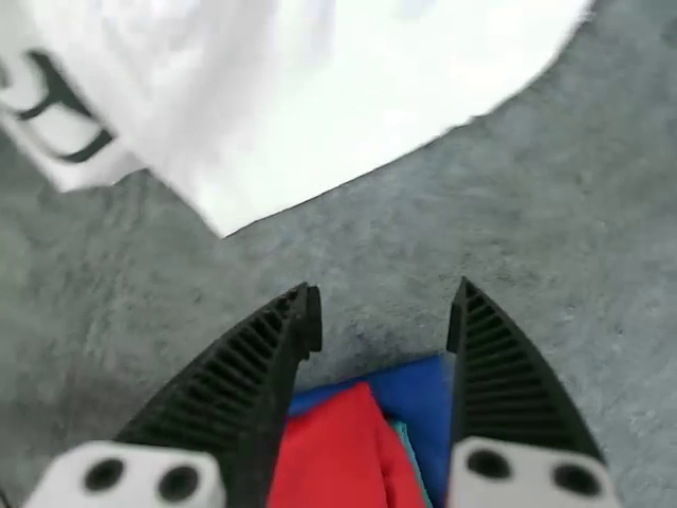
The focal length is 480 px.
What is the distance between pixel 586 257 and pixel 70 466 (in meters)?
0.219

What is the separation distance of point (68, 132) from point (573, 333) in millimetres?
246

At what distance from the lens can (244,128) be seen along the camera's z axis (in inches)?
7.43

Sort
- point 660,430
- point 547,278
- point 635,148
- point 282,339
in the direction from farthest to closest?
point 660,430
point 547,278
point 635,148
point 282,339

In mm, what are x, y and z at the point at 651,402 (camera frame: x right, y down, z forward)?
(174, 85, 263)

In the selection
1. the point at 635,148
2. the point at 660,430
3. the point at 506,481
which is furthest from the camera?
the point at 660,430

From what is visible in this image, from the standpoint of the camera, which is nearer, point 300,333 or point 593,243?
point 300,333

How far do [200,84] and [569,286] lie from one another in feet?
0.614

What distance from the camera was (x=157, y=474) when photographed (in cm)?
7.3

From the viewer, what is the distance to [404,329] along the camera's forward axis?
0.768ft

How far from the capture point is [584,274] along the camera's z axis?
22.7 cm

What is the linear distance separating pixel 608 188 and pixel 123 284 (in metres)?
0.217

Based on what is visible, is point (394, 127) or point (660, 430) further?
point (660, 430)

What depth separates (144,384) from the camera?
0.238 meters

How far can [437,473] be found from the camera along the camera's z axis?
0.259m

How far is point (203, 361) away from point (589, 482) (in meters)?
0.073

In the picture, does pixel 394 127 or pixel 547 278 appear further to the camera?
pixel 547 278

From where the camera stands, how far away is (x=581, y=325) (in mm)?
239

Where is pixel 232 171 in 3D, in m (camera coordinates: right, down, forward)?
(-0.041, -0.031, 0.196)

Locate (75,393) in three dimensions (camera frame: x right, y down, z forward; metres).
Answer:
(-0.127, 0.072, 0.238)

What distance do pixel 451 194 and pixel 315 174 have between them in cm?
5.9

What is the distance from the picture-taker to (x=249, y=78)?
18.1 centimetres

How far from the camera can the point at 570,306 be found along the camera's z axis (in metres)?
0.234
